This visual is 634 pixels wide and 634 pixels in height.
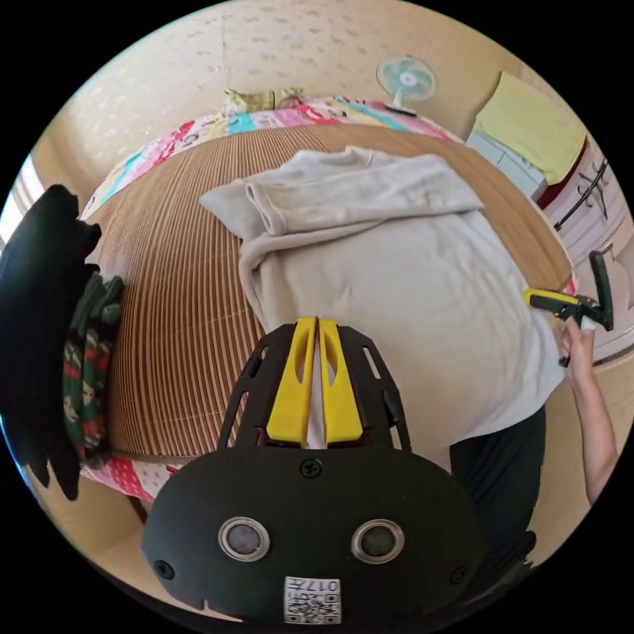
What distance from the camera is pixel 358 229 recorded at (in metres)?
0.249

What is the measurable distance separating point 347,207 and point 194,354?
1.000ft

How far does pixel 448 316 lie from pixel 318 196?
27.7 centimetres

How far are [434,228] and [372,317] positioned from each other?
22.3 cm

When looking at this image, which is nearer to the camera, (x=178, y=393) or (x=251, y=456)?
(x=251, y=456)

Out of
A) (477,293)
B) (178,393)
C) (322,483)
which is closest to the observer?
(322,483)

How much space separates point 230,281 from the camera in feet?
0.699

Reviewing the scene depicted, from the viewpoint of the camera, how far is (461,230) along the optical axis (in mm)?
271

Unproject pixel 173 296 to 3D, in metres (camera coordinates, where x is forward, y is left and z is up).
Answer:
(0.203, 0.198, 0.036)

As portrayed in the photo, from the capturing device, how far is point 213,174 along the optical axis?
0.307 m

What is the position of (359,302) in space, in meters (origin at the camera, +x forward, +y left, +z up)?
(0.210, -0.045, 0.024)

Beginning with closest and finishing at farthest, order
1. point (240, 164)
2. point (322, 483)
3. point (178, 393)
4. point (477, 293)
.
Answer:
point (322, 483)
point (178, 393)
point (477, 293)
point (240, 164)

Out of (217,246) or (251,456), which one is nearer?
(251,456)

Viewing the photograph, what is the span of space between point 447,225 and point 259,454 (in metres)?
0.411

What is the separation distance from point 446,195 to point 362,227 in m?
0.257

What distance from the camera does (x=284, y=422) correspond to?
0.065m

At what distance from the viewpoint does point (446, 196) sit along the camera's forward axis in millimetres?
291

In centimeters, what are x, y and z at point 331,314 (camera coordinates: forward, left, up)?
(20.3, -1.2, 1.0)

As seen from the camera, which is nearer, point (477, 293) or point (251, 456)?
point (251, 456)

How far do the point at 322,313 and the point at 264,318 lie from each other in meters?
0.064

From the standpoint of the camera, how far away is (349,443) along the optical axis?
2.37 inches

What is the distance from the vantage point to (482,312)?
0.214 meters

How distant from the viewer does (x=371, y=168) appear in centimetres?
31.8
